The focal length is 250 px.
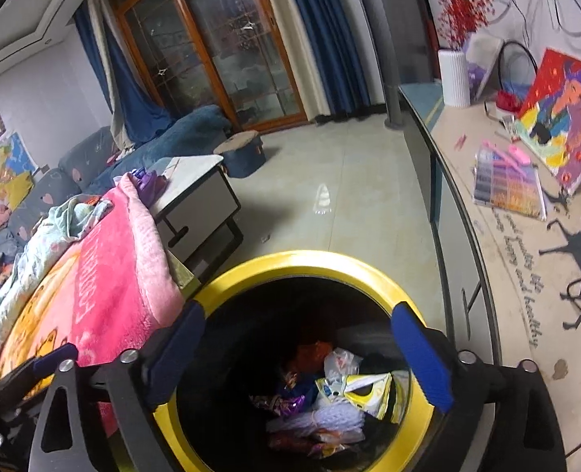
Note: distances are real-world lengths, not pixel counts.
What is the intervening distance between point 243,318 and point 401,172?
1169 millimetres

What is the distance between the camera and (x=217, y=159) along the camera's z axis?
0.911m

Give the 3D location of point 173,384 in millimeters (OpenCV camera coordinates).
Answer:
(-44, 55, 74)

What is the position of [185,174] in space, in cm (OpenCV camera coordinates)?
(-41.9, -24.3, 91.8)

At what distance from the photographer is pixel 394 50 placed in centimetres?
111.0

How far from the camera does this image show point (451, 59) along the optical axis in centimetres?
51.5

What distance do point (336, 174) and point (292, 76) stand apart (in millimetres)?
1194

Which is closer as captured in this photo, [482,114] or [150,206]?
[482,114]

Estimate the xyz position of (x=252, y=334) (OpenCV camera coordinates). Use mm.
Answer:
(-51, 131, 315)

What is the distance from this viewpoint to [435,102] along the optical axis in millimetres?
676

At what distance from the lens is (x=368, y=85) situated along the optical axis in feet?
5.470

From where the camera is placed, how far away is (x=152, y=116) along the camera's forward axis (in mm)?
2169

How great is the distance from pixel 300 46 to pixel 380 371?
200.3 cm

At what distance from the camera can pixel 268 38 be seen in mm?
1754

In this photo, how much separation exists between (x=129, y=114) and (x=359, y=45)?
2.304m

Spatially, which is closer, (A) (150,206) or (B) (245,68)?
(A) (150,206)

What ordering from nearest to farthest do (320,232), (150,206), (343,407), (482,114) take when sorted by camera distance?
(343,407), (482,114), (150,206), (320,232)

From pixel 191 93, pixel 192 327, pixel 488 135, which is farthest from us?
pixel 191 93

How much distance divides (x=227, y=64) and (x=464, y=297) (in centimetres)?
262.1

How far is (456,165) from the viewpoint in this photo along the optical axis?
0.415 meters

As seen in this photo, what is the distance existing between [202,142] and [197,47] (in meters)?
1.044

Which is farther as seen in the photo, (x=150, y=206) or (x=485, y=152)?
(x=150, y=206)

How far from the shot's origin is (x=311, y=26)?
1.311m
